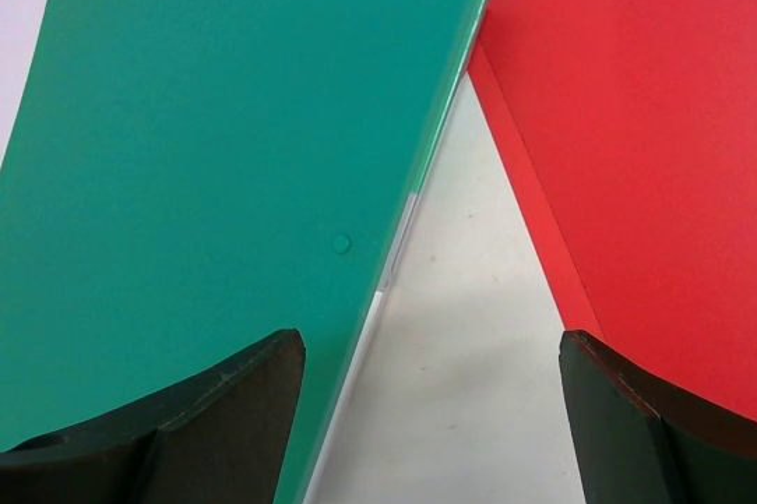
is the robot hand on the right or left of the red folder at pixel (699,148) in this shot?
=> left
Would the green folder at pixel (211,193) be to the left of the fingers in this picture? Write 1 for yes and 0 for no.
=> 1
